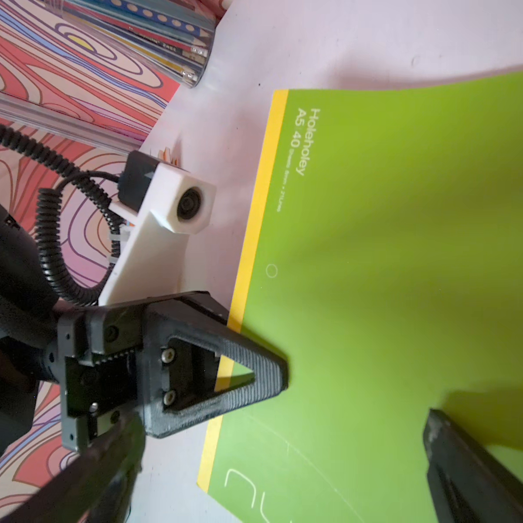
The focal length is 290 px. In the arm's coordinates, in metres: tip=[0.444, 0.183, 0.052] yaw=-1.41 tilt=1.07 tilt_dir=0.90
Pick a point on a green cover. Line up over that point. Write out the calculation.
Green cover: pixel (486, 269)
Where the gripper would land: (368, 410)
Error right in the picture ~ 0.049 m
Error up in the picture ~ 0.047 m
Picture right, in the arm's axes = (cos(yaw), sin(yaw)) = (cos(-1.41), sin(-1.41)) = (0.160, -0.987)
Picture up, in the arm's axes = (-sin(yaw), cos(yaw)) = (0.987, 0.160)
Move = error right * picture right + error up * picture up = 0.049 * (0.160, -0.987) + 0.047 * (0.987, 0.160) = (0.054, -0.041) m
New position = tip + move = (0.444, 0.183) + (0.054, -0.041) = (0.498, 0.142) m
Distance to move = sqrt(0.054**2 + (-0.041)**2) = 0.068 m
Lined up already (within 0.02 m)? 0.068 >= 0.02, so no
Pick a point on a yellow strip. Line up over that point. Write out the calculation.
Yellow strip: pixel (280, 96)
Where the gripper would land: (368, 410)
Error right in the picture ~ -0.030 m
Error up in the picture ~ 0.147 m
Picture right, in the arm's axes = (cos(yaw), sin(yaw)) = (cos(-1.41), sin(-1.41)) = (0.160, -0.987)
Picture up, in the arm's axes = (-sin(yaw), cos(yaw)) = (0.987, 0.160)
Move = error right * picture right + error up * picture up = -0.030 * (0.160, -0.987) + 0.147 * (0.987, 0.160) = (0.140, 0.053) m
New position = tip + move = (0.444, 0.183) + (0.140, 0.053) = (0.584, 0.236) m
Distance to move = sqrt(0.140**2 + 0.053**2) = 0.150 m
Lined up already (within 0.02 m)? 0.150 >= 0.02, so no
